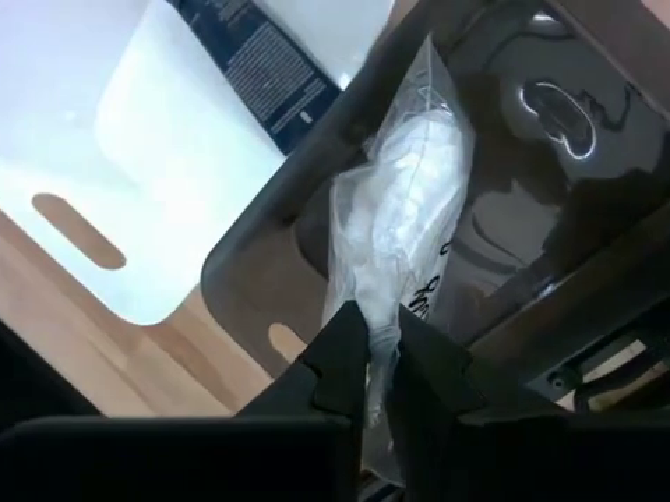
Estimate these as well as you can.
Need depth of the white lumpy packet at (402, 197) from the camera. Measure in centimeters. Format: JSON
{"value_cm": 11.0}
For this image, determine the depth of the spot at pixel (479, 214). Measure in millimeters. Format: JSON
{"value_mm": 230}
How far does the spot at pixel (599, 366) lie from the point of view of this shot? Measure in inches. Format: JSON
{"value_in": 8.8}
